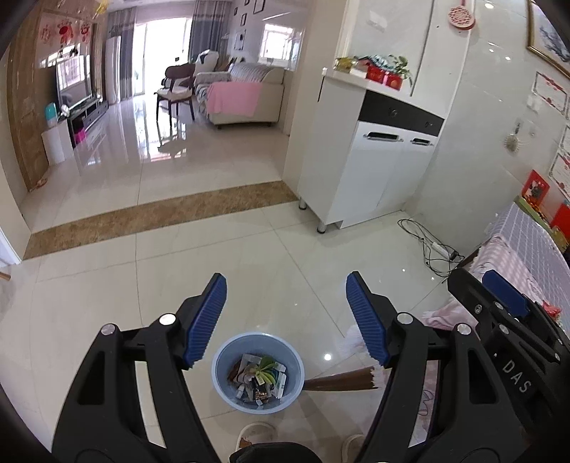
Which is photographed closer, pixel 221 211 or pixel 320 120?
pixel 320 120

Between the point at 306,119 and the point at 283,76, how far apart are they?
145.6 cm

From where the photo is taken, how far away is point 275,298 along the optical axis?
0.905 meters

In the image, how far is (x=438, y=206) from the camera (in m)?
1.348

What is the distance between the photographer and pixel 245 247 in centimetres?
109.6

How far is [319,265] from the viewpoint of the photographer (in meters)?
1.092

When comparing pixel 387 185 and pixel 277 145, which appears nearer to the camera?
pixel 387 185

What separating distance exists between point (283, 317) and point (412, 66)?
1.753 metres

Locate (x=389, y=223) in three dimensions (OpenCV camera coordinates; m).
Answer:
(0.746, 0.030, 1.476)

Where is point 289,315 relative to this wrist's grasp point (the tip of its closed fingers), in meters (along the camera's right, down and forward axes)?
(0.012, 0.366, 0.725)

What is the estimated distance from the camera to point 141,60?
123.31 inches

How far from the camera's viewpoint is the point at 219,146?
197.1cm

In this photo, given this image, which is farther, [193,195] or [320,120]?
[193,195]

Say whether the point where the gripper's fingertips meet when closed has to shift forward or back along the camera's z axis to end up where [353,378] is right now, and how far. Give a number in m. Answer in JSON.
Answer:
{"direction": "forward", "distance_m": 0.258}

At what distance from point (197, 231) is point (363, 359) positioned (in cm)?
102.0

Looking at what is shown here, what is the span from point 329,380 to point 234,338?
28.7 cm

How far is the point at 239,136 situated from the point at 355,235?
1643 millimetres

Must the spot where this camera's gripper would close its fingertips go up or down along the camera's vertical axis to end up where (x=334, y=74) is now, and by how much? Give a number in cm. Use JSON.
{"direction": "up", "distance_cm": 69.1}

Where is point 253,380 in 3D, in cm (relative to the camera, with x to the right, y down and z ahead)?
(-10.6, 52.2, 56.4)

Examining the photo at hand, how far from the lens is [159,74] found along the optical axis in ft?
11.875

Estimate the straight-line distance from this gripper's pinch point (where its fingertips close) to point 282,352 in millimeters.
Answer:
555

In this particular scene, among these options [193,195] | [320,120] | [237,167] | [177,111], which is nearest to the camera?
[320,120]

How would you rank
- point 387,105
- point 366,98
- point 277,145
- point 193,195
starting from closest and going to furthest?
point 366,98 < point 387,105 < point 193,195 < point 277,145

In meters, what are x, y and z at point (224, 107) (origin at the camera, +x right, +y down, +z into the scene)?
(-0.667, -1.200, 2.087)

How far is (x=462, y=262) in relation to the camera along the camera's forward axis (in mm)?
1176

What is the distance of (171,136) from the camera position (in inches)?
80.76

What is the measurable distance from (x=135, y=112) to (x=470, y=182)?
4.431 metres
